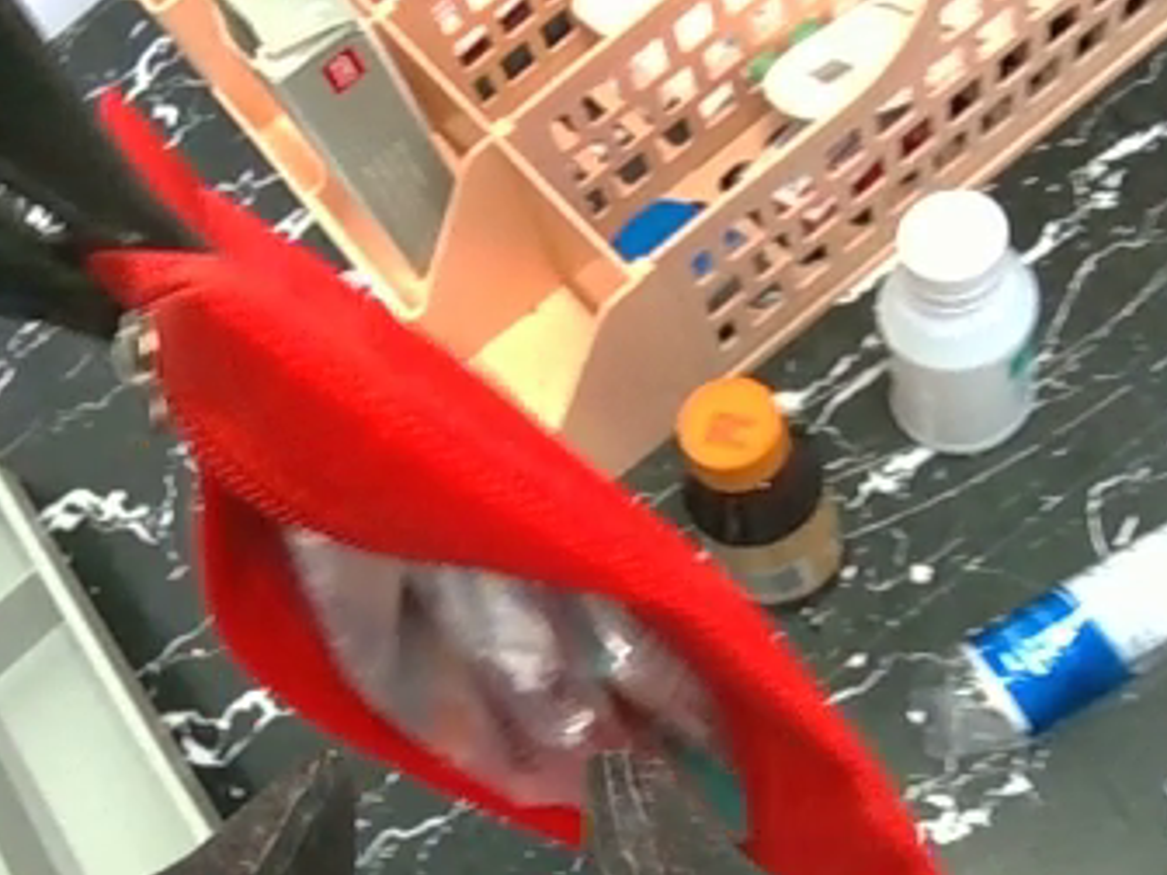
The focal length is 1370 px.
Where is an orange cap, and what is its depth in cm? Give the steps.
Position in the image: (734, 442)
Edge pixels: (680, 451), (783, 417)
Apparent span = sqrt((783 - 680)**2 + (451 - 417)**2) = 108 px
Actual span ~ 2.9 cm
Distance from the camera = focal length * actual span / apparent span = 1370 * 2.9 / 108 = 36.8 cm
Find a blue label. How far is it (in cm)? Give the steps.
Position in the image: (1050, 657)
Edge pixels: (1022, 611), (1078, 707)
Apparent span = sqrt((1078 - 1022)**2 + (707 - 611)**2) = 111 px
Actual span ~ 3.3 cm
Distance from the camera = focal length * actual span / apparent span = 1370 * 3.3 / 111 = 40.7 cm
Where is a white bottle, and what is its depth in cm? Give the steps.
Position in the image: (960, 303)
Edge pixels: (880, 322), (1036, 322)
Apparent span = 1036 - 880 = 156 px
Actual span ~ 4.5 cm
Distance from the camera = focal length * actual span / apparent span = 1370 * 4.5 / 156 = 39.5 cm
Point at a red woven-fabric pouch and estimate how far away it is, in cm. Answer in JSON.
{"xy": [324, 418], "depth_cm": 16.2}
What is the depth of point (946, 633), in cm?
44.2
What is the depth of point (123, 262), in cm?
18.3
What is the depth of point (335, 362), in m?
0.158
